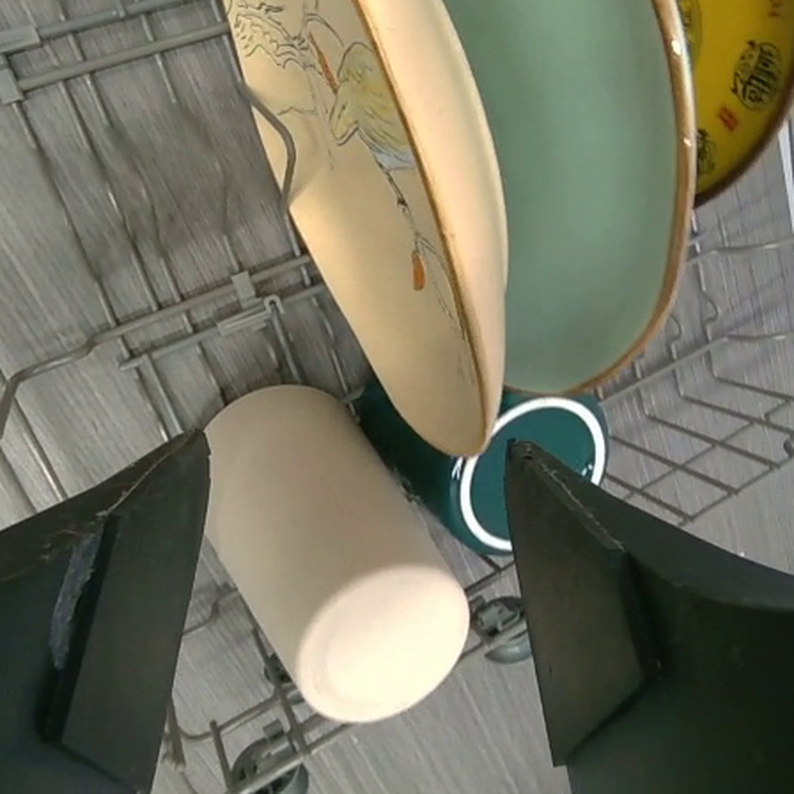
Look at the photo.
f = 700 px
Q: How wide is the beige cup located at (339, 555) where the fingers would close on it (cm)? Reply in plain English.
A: roughly 6.8 cm
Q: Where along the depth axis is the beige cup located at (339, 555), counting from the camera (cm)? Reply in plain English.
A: 21.8 cm from the camera.
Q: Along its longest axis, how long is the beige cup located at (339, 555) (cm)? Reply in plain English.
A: 14.4 cm end to end.
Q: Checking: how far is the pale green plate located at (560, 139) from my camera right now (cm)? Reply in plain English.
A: I'd say 19.7 cm.
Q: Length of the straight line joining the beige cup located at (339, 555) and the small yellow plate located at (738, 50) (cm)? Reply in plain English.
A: 22.9 cm
